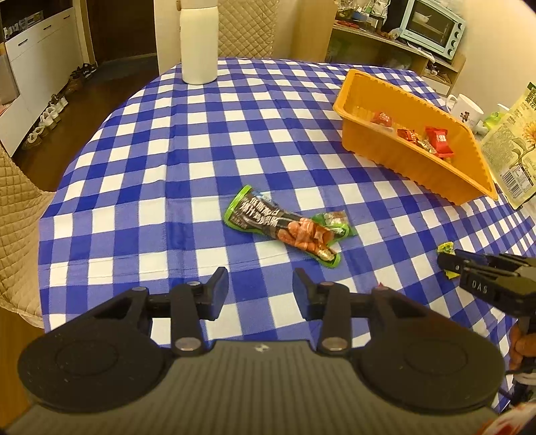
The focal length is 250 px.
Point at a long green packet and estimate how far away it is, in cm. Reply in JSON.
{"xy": [252, 212], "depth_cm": 23.2}
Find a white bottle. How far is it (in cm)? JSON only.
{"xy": [200, 18], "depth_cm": 30.7}
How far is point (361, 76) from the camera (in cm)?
38.8
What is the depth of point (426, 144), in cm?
32.7
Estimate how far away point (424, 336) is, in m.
0.053
